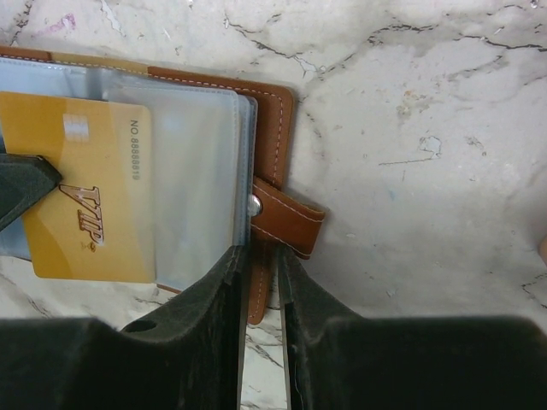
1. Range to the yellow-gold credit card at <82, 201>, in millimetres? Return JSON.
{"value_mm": 154}
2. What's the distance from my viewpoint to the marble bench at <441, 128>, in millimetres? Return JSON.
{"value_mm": 118}
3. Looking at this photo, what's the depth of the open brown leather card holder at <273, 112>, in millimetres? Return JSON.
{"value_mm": 133}
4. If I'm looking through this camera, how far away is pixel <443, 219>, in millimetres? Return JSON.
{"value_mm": 128}
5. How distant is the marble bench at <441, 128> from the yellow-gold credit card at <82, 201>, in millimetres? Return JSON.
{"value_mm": 140}
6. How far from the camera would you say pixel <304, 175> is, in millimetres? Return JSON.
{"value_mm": 140}
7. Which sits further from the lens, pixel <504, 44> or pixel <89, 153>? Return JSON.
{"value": "pixel <89, 153>"}
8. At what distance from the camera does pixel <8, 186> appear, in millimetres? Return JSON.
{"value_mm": 140}
